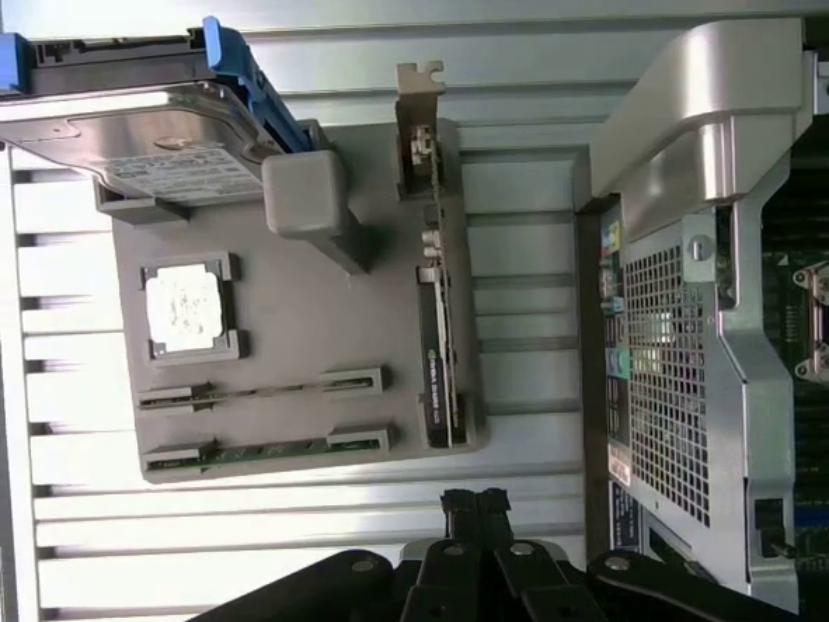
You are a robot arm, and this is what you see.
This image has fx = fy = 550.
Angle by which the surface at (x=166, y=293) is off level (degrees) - 1°
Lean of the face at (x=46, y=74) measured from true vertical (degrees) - 86°
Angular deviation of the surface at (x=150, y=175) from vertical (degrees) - 1°
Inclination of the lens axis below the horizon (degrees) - 86°
